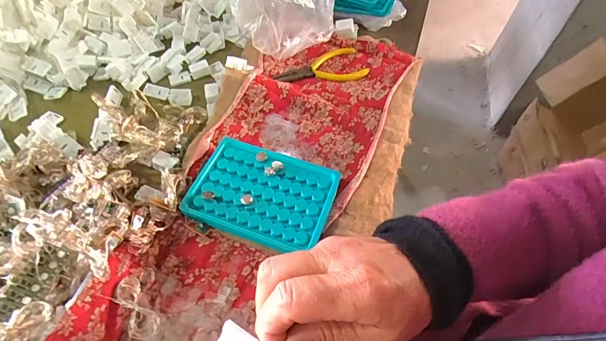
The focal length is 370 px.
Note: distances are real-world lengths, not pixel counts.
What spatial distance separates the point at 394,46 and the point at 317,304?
41.7 cm

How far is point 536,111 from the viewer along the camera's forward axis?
108.0cm

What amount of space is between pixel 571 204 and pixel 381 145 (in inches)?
7.32

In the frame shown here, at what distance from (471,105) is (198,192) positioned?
4.430 ft

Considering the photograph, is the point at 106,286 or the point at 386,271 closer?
the point at 386,271

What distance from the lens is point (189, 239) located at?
0.347 m

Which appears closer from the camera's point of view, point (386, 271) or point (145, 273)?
point (386, 271)

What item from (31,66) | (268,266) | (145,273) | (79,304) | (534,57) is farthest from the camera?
(534,57)

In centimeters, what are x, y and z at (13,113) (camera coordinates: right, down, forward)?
(-33.9, -6.6, 43.3)

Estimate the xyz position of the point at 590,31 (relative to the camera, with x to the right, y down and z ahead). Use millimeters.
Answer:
(749, -364, 963)

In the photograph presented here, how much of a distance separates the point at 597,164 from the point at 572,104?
2.847 feet

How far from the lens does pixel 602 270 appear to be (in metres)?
0.234

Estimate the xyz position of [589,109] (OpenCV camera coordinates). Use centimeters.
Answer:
(78.0, -16.7, 100.4)

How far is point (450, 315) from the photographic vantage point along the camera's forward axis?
23.9 cm

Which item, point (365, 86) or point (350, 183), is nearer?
point (350, 183)

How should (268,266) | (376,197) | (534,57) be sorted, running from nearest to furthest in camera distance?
(268,266) < (376,197) < (534,57)

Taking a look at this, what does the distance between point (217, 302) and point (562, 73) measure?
1.111 m

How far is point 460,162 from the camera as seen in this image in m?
1.301

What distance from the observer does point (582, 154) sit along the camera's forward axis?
1.064m

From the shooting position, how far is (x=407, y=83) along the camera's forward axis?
1.576ft

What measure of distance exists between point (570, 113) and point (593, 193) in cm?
91.0

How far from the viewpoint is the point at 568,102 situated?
1008mm

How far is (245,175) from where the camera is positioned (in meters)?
0.372
